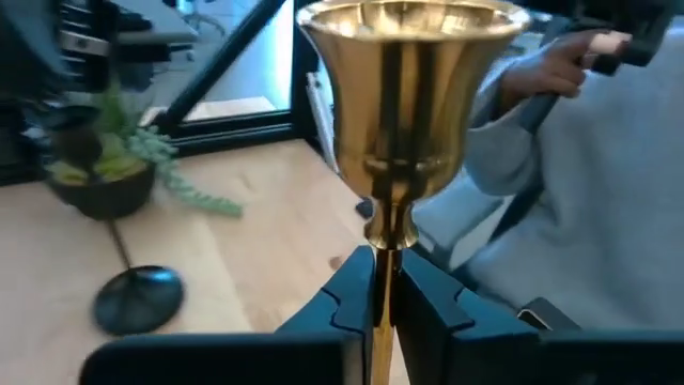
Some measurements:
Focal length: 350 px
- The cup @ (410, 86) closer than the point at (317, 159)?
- Yes.
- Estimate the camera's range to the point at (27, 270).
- 0.306 m.
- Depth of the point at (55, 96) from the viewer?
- 0.133 m.
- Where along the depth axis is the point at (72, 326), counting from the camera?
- 0.270 m.
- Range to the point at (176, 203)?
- 0.403 m.
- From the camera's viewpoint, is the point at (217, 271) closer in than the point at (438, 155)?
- No.
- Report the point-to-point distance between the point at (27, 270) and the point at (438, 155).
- 0.390 m.
